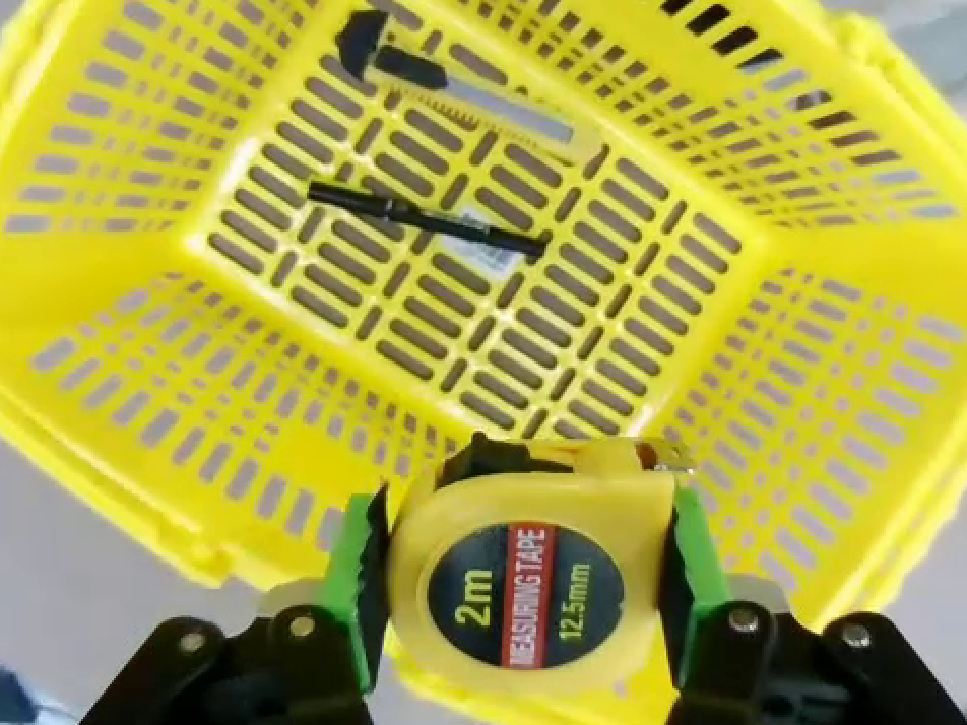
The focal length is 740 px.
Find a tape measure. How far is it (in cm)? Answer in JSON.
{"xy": [525, 555], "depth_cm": 13.5}
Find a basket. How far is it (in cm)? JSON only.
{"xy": [795, 279], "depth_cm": 37.0}
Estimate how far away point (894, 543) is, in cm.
23.9
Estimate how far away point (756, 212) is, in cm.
38.4
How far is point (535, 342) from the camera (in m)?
0.40
